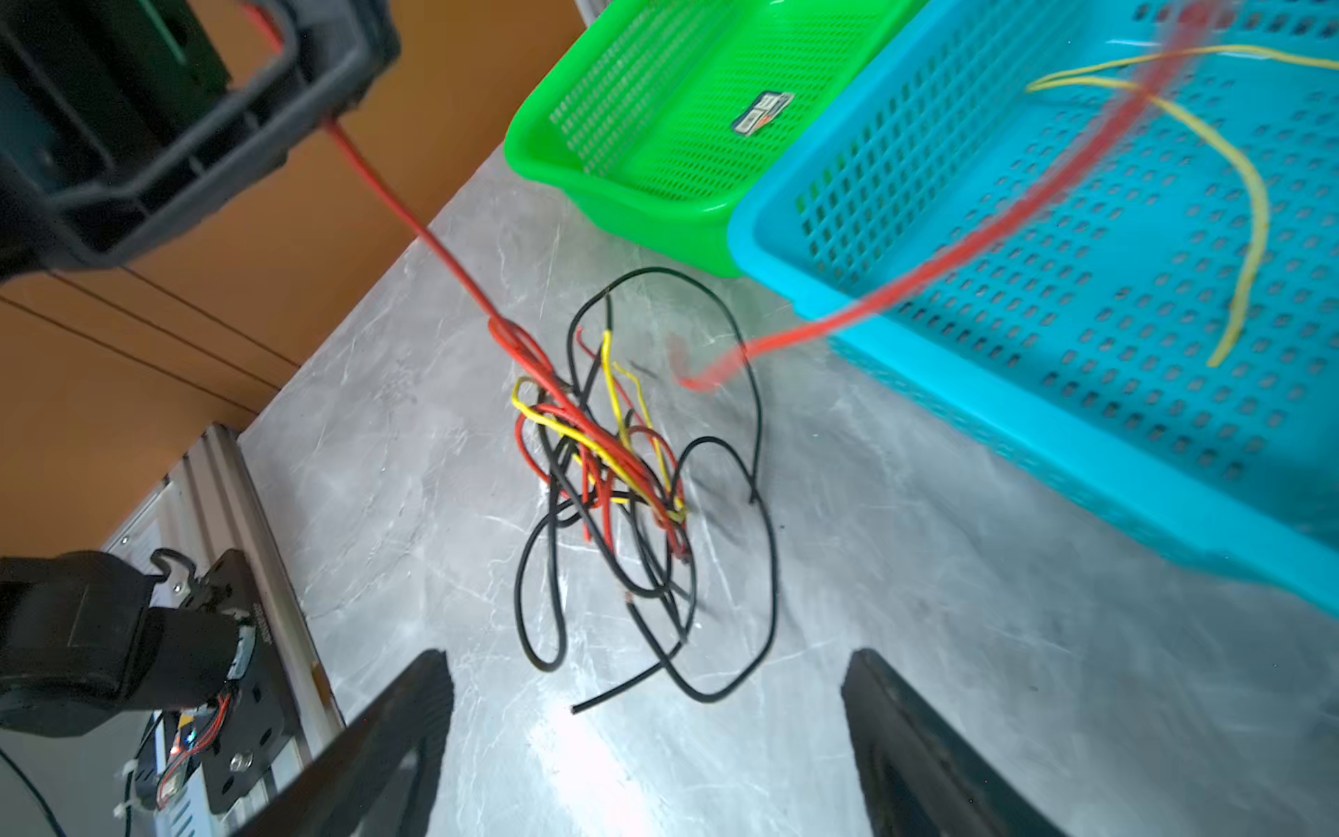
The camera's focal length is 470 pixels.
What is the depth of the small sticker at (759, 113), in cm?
42.2
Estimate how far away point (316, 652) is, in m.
0.367
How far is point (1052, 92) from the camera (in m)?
0.319
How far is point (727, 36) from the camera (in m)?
0.493
